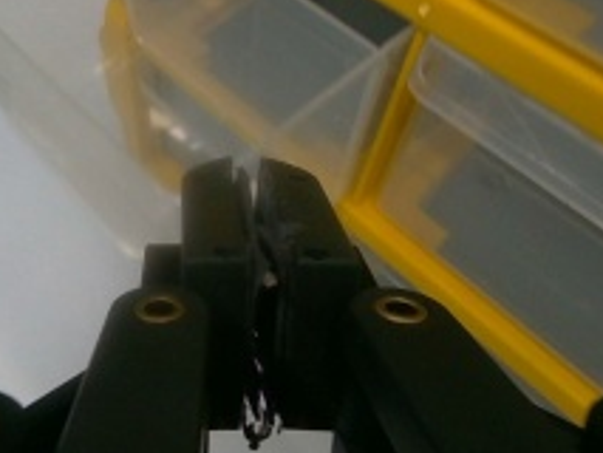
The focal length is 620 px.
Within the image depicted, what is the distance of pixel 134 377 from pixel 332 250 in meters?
0.031

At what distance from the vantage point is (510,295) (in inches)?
8.21

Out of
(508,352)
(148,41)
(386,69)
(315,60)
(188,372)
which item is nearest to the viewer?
(188,372)

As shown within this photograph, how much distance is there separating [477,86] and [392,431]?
0.109m

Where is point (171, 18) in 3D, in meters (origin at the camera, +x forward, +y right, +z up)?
(0.221, -0.048, 0.078)

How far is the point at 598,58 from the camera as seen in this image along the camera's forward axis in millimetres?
134

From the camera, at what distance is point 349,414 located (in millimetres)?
80

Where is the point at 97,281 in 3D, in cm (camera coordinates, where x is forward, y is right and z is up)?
(32.8, -11.2, -3.1)

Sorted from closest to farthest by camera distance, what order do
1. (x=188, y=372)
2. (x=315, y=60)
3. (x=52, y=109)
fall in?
1. (x=188, y=372)
2. (x=52, y=109)
3. (x=315, y=60)

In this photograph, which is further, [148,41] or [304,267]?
[148,41]

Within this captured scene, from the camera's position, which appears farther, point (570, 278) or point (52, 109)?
point (570, 278)

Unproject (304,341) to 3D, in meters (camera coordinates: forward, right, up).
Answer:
(0.081, 0.000, -0.014)

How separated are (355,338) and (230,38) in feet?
0.509

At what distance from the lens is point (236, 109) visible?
0.789ft

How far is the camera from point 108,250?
33.8cm

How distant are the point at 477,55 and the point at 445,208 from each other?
65 mm

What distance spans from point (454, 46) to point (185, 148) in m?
0.179

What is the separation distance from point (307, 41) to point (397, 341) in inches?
5.02

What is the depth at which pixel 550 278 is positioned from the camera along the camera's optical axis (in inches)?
7.64

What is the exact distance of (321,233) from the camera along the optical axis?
0.278 feet

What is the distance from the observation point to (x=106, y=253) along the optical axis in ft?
1.105

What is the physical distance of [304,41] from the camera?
17.9 centimetres

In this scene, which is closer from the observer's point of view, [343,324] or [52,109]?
[343,324]
